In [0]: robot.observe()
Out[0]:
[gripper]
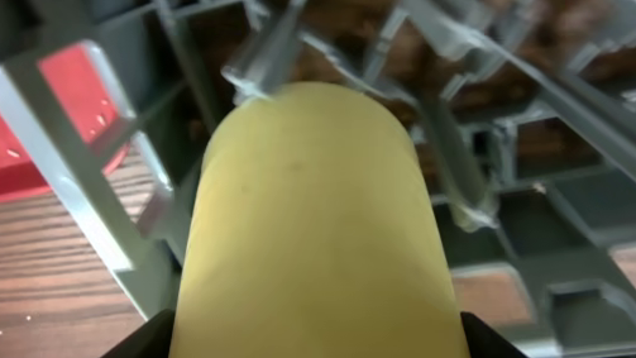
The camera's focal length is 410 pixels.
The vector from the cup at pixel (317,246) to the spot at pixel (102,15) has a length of 0.112 metres.
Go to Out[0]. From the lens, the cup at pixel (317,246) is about 0.077 metres away.
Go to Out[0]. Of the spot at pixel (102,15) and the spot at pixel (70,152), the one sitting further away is the spot at pixel (102,15).
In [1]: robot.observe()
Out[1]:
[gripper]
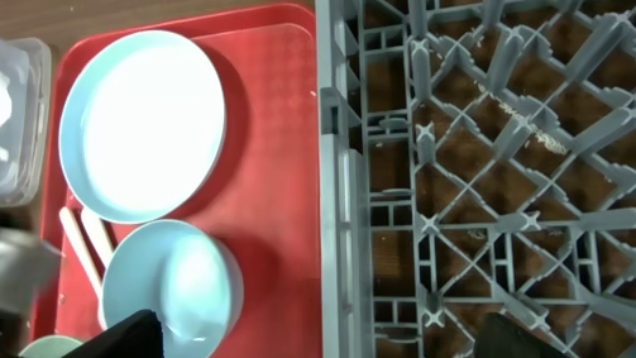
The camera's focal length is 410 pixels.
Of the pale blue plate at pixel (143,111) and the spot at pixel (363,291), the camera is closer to the spot at pixel (363,291).
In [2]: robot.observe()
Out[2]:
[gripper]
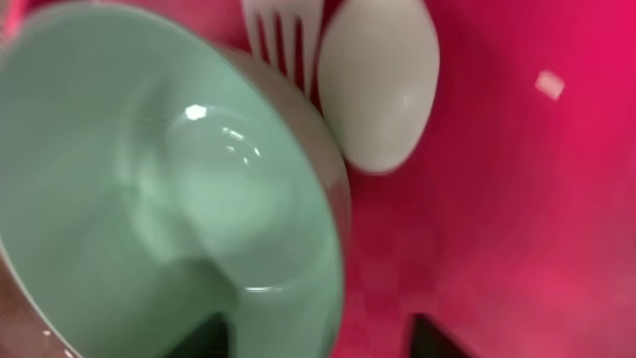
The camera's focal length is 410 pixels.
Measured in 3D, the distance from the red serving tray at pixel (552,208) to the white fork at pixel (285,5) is 0.099 metres.
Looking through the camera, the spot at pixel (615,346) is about 0.122 metres away.
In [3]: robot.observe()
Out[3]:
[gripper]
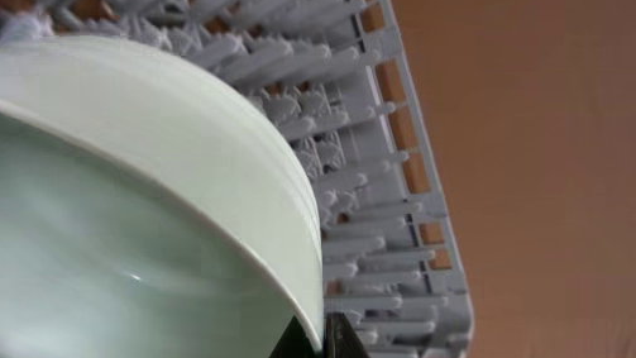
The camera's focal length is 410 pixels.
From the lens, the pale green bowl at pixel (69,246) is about 0.127 metres away.
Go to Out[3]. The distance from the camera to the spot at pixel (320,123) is 0.437 metres.
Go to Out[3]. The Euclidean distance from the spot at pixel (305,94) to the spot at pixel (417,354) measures 0.306 metres.
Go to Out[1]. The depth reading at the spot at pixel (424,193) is 0.314 metres.
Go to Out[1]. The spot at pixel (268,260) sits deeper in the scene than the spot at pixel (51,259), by 0.097 metres.
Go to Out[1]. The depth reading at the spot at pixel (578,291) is 0.267 metres.
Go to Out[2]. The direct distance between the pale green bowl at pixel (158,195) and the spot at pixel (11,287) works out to 0.149 metres.
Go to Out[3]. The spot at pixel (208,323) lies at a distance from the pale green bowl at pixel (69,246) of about 0.050 metres.
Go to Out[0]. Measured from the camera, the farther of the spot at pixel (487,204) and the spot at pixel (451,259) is the spot at pixel (451,259).
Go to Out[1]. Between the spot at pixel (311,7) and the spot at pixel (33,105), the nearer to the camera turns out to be the spot at pixel (311,7).
